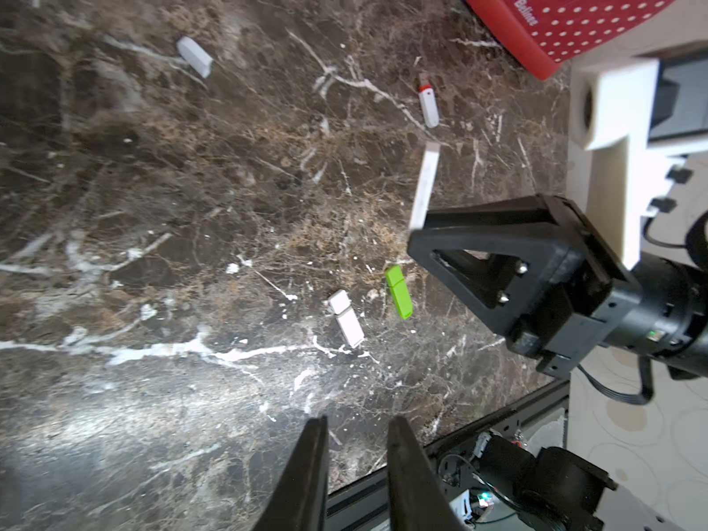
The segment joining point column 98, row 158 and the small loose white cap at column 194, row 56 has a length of 9.0 cm.
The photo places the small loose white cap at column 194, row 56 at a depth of 20.6 cm.
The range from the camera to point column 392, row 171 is 32.7 cm.
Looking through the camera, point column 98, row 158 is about 19.1 cm away.
